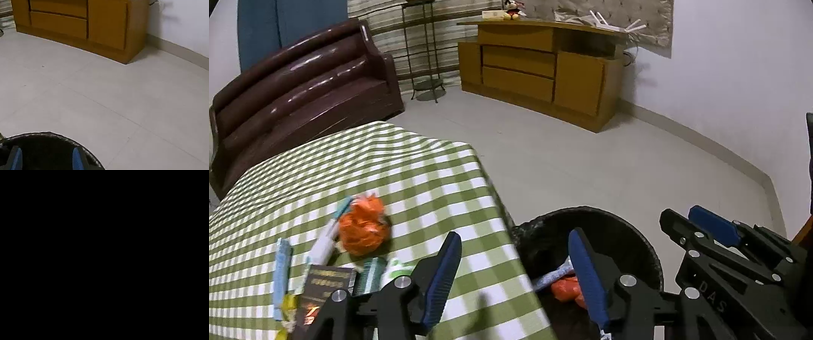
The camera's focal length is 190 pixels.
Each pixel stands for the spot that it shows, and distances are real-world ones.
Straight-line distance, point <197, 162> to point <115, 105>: 54.1 centimetres.
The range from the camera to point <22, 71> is 128.2 centimetres.
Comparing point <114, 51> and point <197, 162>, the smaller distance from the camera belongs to point <197, 162>.
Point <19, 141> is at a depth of 26.8 centimetres.
